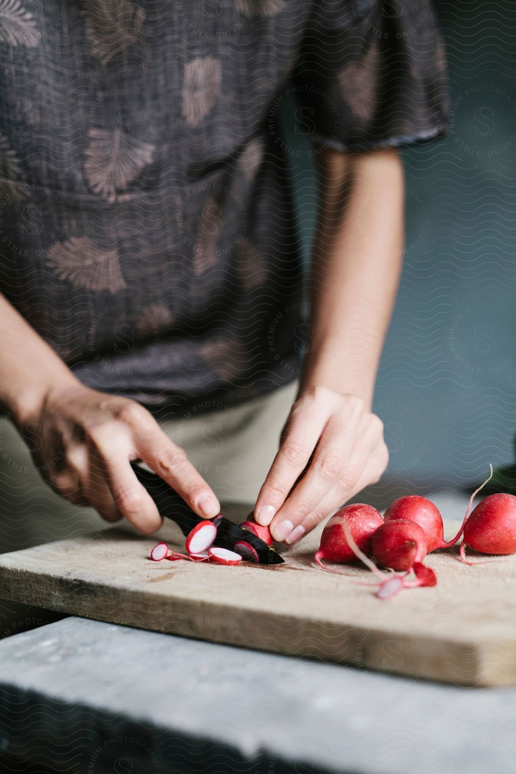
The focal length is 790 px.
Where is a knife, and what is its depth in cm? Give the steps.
Position in the image: (191, 518)
Edges: (130, 465), (282, 563)
Size in pixels = √((282 − 130)² + (563 − 465)²) = 181 px
True size ≈ 13.5 cm
Distance from the camera = focal length × true size / size in pixels = 790 × 13.5 / 181 = 58.9 cm
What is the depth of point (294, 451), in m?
0.595
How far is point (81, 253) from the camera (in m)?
0.680
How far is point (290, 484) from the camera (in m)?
0.586
